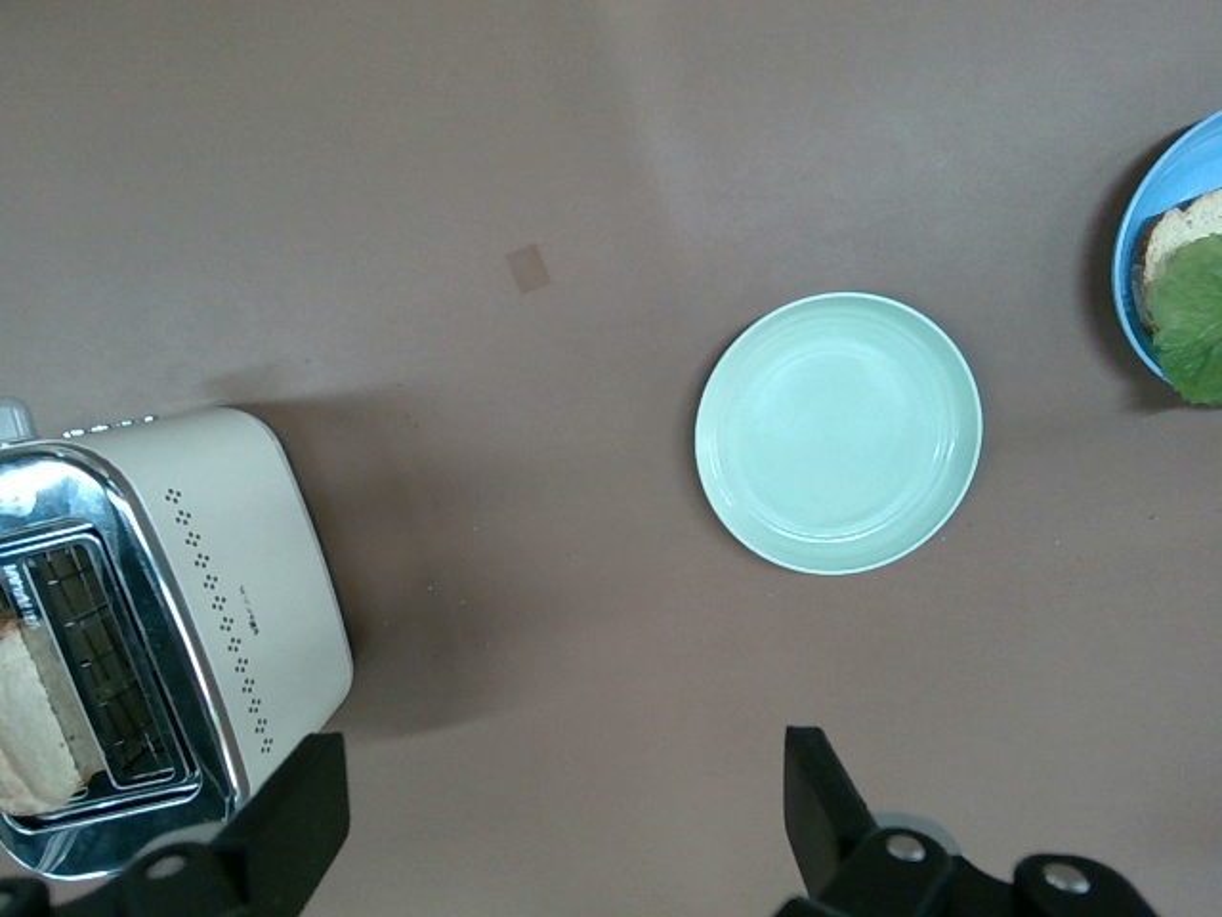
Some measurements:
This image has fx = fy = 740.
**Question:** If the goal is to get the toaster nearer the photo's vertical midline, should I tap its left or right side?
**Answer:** Left.

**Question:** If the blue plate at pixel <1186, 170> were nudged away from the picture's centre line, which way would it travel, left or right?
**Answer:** Right.

